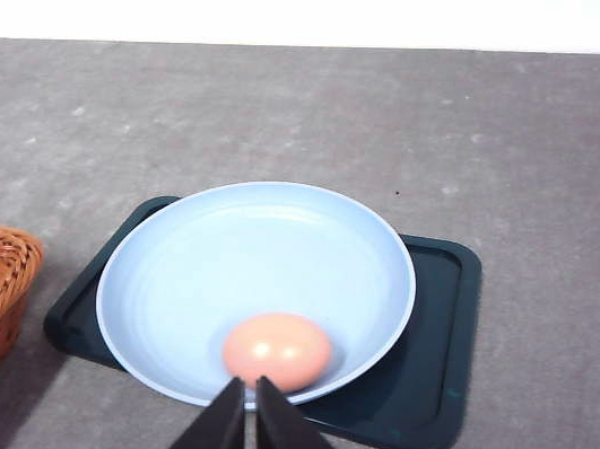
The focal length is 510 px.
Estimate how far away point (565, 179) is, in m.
0.408
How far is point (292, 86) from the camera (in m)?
0.578
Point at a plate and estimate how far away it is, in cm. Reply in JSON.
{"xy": [232, 253], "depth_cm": 37.5}
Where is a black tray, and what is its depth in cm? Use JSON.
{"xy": [402, 408], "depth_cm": 27.8}
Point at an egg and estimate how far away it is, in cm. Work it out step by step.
Pixel: (281, 346)
Endpoints: (223, 352), (330, 352)
Span in pixels = 330 − 223 = 107 px
Real span ≈ 5.8 cm
Distance = focal length × real span / span in pixels = 510 × 5.8 / 107 = 27.6 cm
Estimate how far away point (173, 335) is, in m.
0.325
